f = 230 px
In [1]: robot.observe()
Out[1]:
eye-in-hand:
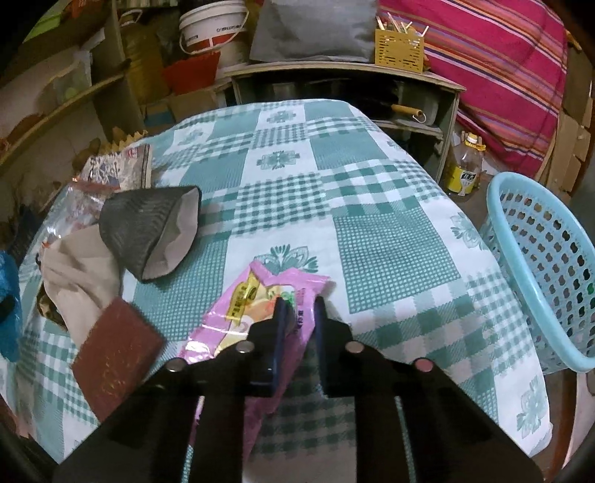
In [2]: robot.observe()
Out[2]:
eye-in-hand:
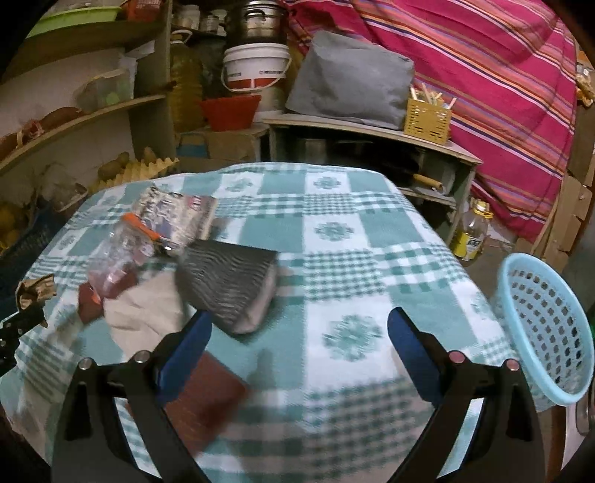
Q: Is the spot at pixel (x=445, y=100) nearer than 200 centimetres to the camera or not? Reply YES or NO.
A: YES.
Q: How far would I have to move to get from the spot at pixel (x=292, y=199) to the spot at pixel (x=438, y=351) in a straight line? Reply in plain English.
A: Best guess: 32.0 centimetres.
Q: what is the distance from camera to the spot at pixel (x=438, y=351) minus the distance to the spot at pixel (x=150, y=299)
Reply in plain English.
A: I'd say -10.3 centimetres.
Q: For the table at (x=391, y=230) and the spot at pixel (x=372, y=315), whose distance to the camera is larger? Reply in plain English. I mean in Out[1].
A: The table at (x=391, y=230) is deeper.
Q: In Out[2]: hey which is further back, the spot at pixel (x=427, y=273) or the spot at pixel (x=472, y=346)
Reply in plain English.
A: the spot at pixel (x=427, y=273)
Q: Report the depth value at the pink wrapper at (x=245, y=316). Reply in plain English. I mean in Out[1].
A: I'd estimate 12.2 centimetres.
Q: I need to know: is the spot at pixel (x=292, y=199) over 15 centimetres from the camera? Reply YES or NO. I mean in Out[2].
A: YES.
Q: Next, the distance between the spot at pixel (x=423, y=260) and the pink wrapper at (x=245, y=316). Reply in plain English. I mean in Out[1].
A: Estimated: 12.0 centimetres.
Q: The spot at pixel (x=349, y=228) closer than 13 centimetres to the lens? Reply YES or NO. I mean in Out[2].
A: NO.
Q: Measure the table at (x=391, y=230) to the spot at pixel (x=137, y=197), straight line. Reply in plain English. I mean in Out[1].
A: Around 19.6 centimetres.
